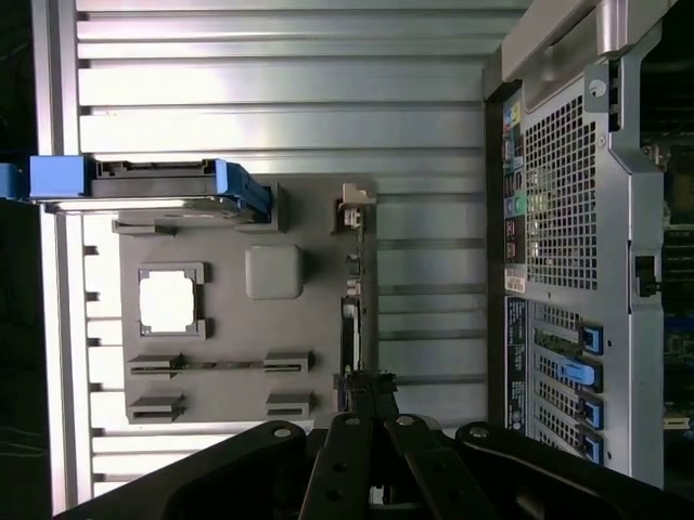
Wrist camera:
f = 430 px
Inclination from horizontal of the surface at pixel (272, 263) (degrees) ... 2
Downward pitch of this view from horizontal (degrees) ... 89
